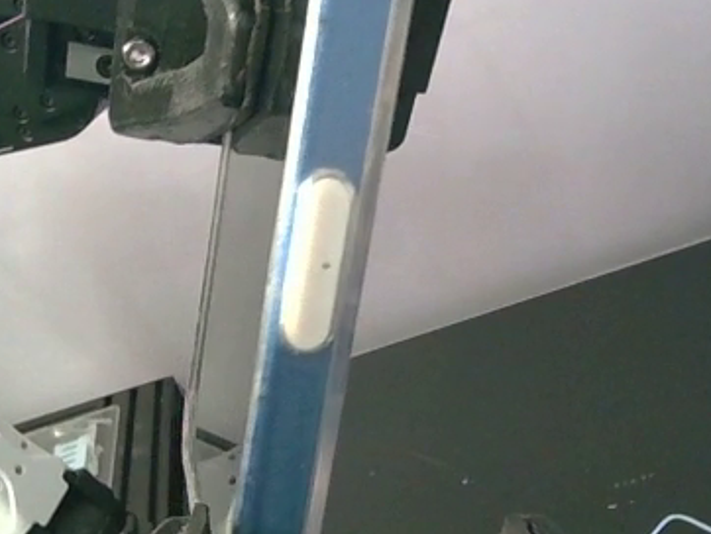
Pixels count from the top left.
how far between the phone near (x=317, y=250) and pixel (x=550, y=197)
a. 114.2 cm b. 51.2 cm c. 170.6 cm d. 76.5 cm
d.
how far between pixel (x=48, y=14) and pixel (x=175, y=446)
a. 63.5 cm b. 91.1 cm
a.
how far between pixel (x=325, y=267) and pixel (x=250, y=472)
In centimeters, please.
2.5 cm
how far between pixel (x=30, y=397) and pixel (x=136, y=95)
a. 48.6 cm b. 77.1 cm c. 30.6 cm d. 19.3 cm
b.
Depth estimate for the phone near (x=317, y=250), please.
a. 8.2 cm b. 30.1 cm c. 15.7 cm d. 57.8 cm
a.
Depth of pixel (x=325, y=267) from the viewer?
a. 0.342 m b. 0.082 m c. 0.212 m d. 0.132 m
b.
